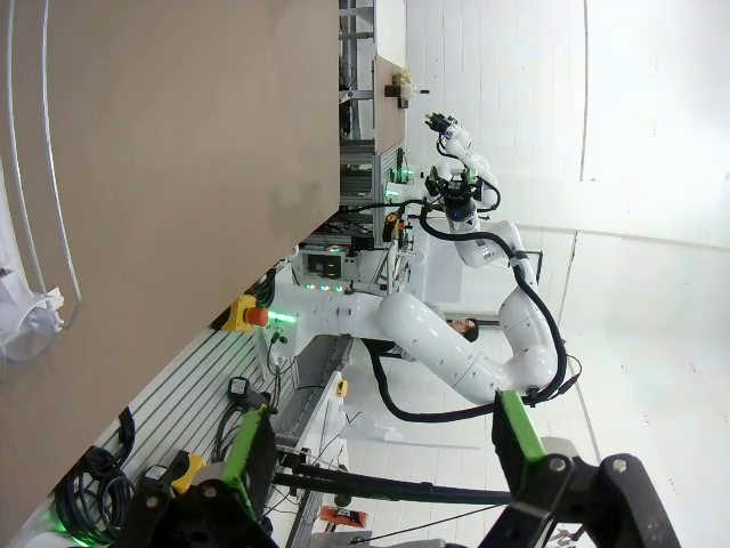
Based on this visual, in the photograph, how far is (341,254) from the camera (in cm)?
319.5

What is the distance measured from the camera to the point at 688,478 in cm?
273.7

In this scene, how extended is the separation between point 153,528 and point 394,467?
11.958ft

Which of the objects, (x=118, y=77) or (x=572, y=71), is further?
(x=572, y=71)

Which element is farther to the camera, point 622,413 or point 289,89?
point 622,413

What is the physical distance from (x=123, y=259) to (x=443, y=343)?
2.276ft

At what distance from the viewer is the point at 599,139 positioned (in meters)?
3.946

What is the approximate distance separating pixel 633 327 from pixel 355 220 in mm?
3955

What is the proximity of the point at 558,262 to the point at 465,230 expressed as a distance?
3.982 m

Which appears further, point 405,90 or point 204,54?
point 405,90

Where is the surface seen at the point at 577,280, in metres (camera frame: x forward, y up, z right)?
(4.605, 0.173, 2.485)

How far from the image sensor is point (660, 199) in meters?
3.966

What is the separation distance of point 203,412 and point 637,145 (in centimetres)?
495.0

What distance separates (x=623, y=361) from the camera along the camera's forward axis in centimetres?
427.7

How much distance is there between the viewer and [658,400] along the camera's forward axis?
3.645m

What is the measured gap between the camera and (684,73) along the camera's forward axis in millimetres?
3319

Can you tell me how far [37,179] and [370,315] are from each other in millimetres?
784

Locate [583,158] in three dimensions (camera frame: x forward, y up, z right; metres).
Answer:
(4.071, 1.537, 2.367)

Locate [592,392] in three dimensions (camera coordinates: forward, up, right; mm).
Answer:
(3965, -1060, 2378)

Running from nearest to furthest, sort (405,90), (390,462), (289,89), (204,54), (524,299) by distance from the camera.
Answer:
(204,54), (289,89), (524,299), (405,90), (390,462)

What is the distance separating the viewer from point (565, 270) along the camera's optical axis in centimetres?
459.3

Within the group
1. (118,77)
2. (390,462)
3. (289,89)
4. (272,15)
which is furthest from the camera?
(390,462)

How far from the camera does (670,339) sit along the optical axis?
4426 mm
